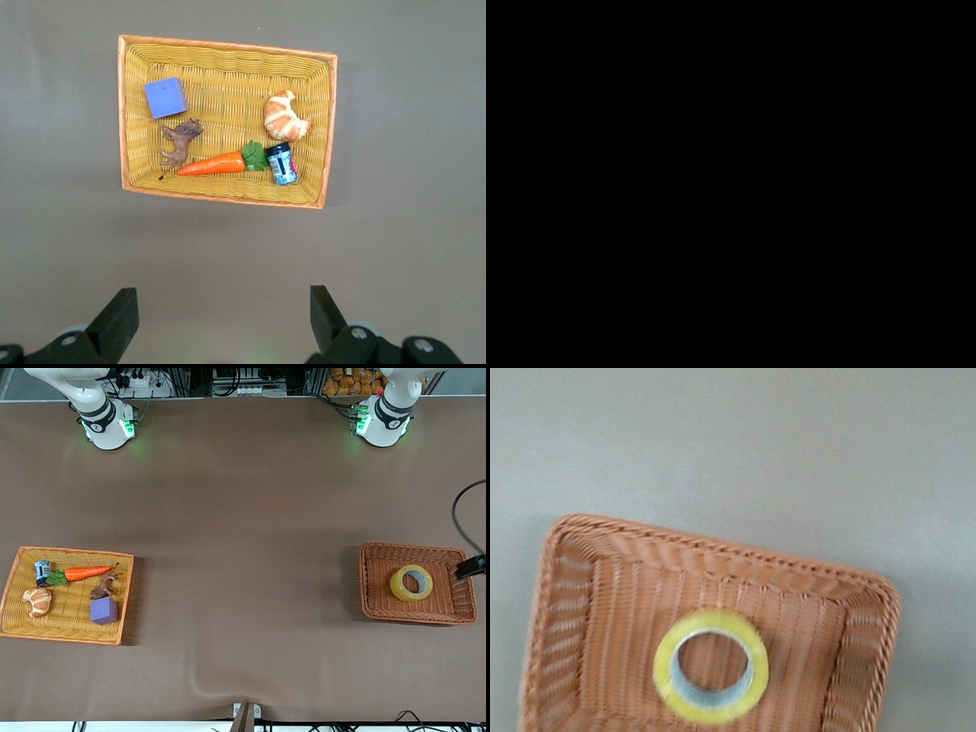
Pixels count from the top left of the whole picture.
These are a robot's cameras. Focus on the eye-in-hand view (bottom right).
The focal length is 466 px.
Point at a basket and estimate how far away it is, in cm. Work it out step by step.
Position in the image: (564, 623)
Edge pixels: (531, 629), (882, 697)
Apparent span = sqrt((882 - 531)^2 + (697 - 629)^2) = 358 px
Actual span: about 34.6 cm
Distance from the camera = focal length * actual span / apparent span = 466 * 34.6 / 358 = 45.0 cm
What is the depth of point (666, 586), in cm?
49.7
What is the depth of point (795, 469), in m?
0.487
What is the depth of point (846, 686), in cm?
49.3
